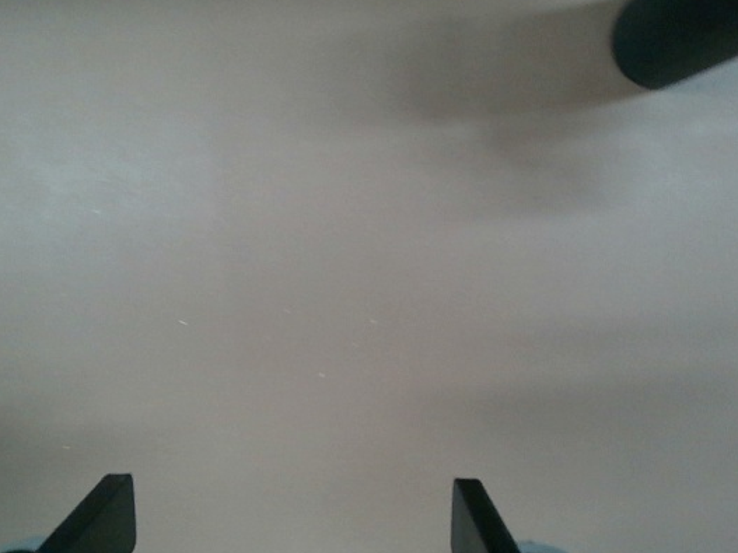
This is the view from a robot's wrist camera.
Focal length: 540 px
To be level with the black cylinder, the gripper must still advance two hundred fifty-two millimetres.
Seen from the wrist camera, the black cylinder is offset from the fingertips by two hundred eighty-six millimetres right.
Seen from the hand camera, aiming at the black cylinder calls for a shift up.
